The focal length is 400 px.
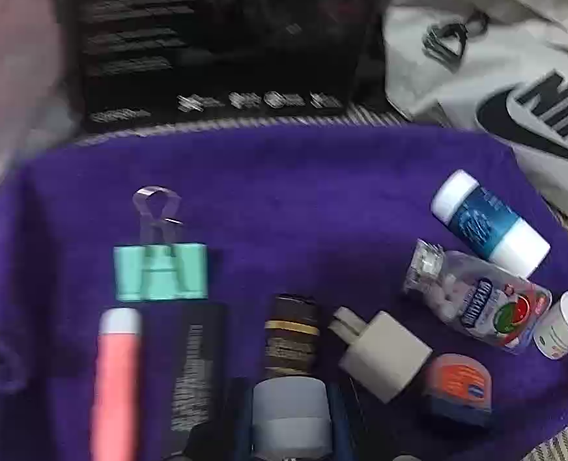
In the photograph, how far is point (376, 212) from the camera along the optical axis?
24.5 cm

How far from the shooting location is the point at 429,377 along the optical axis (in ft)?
0.53

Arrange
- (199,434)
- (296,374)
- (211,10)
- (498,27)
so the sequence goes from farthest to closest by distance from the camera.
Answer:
(498,27)
(211,10)
(296,374)
(199,434)

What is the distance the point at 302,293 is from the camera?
0.20 meters

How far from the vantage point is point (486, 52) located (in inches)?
9.95

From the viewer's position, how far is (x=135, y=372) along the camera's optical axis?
0.505ft

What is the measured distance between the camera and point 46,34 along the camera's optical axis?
198mm

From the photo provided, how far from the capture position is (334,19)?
254 mm

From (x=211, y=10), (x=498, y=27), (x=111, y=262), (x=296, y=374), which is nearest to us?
(x=296, y=374)

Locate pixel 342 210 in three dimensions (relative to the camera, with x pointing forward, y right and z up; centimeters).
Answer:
(24.2, 3.5, 1.2)

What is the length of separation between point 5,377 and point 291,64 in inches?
10.26

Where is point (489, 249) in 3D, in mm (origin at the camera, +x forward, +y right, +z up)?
(215, 121, -8)

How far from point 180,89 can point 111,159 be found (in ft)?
0.28

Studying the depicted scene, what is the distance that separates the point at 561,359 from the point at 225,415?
0.693ft

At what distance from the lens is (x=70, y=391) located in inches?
5.79

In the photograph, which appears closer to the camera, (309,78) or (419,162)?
(419,162)

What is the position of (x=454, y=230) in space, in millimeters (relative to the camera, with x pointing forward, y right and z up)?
(234, 106, 2)

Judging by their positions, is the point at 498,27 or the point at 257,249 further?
the point at 498,27

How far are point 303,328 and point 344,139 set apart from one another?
5.10 inches

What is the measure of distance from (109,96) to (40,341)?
178 millimetres

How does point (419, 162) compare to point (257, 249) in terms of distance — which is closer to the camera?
point (257, 249)

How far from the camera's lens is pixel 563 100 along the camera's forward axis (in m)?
0.23

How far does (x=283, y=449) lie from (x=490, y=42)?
0.30m
